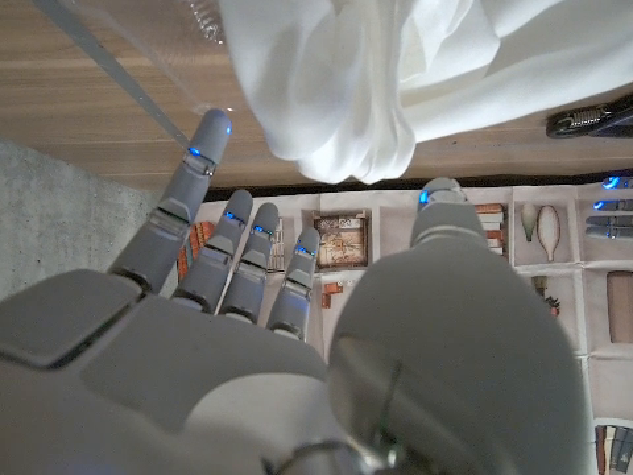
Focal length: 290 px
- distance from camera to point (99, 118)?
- 0.322 m.
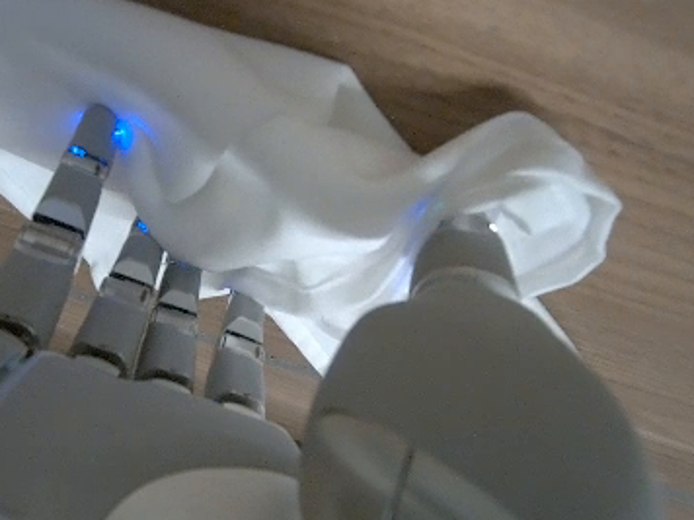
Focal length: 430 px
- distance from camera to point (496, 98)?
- 0.127 m.
